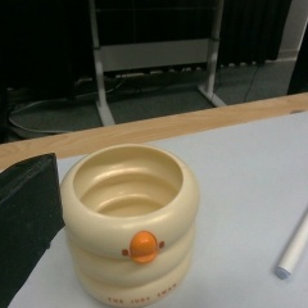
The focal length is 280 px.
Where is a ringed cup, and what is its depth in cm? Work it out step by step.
Pixel: (128, 221)
Endpoints: (67, 233), (195, 218)
Span in pixels = √((195 − 67)² + (233 − 218)²) = 129 px
Actual span ≈ 8.5 cm
Distance = focal length × actual span / span in pixels = 280 × 8.5 / 129 = 18.4 cm
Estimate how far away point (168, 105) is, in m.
1.840
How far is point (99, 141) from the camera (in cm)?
44.2
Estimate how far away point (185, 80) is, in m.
2.205
